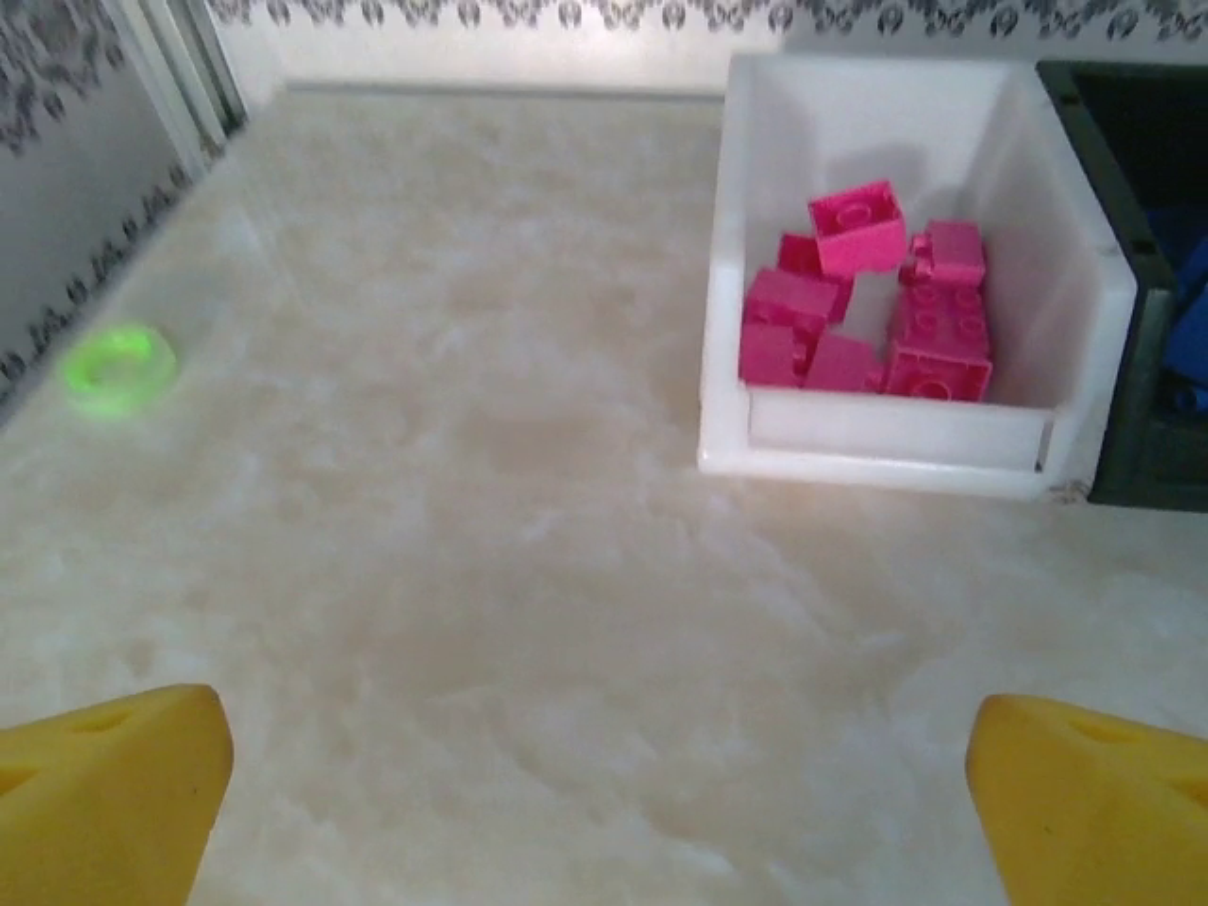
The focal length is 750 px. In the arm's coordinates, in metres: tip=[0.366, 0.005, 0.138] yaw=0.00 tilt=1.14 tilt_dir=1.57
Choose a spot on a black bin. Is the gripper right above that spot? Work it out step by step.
Black bin: at (1133, 378)
Spot straight below the gripper: (595, 899)
Error right in the image ≈ 0.156 m
Error up in the image ≈ 0.121 m
Image right, in the arm's axes = (cos(yaw), sin(yaw)) = (cos(0.00), sin(0.00)) = (1.000, 0.000)
Image up, in the arm's axes = (-sin(yaw), cos(yaw)) = (0.000, 1.000)
Move = error right × image right + error up × image up = 0.156 × (1.000, 0.000) + 0.121 × (0.000, 1.000) = (0.156, 0.121) m
New position = tip + move = (0.366, 0.005) + (0.156, 0.121) = (0.522, 0.126) m
Length of the move = √(0.156² + 0.121²) = 0.197 m
Lined up (within 0.02 m)? 0.197 ≥ 0.02, so no
